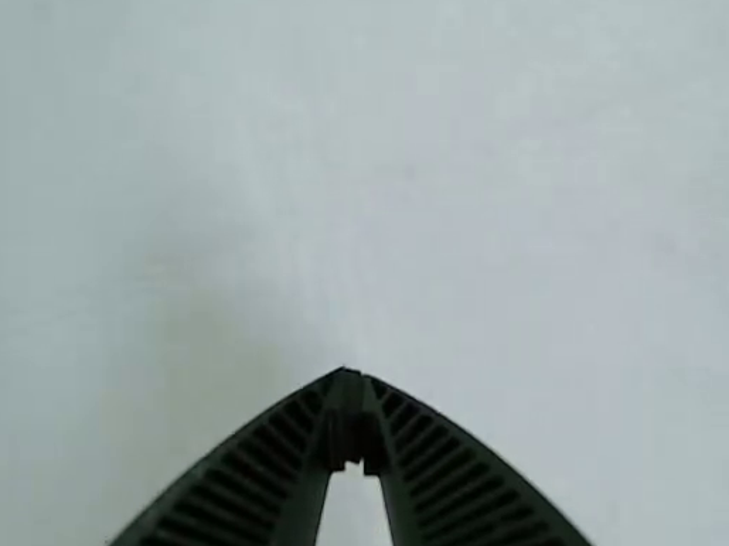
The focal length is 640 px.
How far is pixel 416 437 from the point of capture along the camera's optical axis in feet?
0.355

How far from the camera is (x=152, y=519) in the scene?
8.8 cm

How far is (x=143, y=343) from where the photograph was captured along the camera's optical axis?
0.278m

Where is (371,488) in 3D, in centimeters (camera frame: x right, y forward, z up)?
(0.3, 22.8, -7.8)

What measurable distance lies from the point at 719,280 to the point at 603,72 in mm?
82

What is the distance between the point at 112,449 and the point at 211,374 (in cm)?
5.7

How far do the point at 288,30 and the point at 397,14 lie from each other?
4.9 centimetres

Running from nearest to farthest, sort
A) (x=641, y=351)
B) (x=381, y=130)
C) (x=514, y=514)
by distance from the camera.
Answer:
(x=514, y=514), (x=641, y=351), (x=381, y=130)

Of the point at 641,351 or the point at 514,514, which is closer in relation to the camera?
the point at 514,514

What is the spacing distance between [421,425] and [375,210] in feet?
0.475

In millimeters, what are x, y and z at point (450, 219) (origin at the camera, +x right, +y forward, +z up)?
(32, 235, 20)

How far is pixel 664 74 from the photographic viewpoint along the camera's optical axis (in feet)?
0.709

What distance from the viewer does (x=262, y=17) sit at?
11.17 inches

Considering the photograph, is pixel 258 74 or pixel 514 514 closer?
pixel 514 514

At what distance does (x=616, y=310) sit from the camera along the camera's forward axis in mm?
208

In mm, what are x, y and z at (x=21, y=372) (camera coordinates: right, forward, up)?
(-158, 302, -46)

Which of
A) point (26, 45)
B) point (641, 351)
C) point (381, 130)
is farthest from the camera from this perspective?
point (26, 45)

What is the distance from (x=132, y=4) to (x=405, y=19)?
0.463 feet

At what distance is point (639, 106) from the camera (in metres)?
0.217

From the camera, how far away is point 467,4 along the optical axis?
0.248m

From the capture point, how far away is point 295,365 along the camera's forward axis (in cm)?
24.9

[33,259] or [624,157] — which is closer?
[624,157]

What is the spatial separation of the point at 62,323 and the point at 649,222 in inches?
9.85
